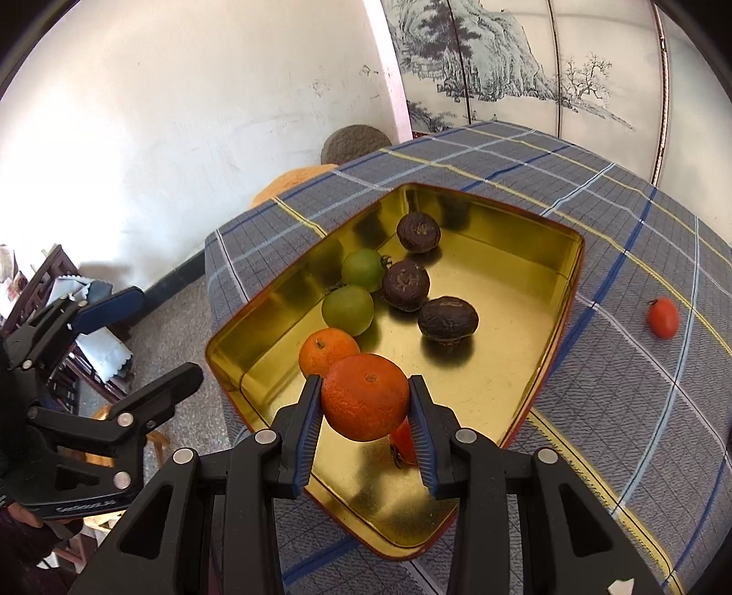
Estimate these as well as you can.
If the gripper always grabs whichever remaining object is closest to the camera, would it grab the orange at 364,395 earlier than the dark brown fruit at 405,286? yes
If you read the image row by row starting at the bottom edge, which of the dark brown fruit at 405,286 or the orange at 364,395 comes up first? the orange
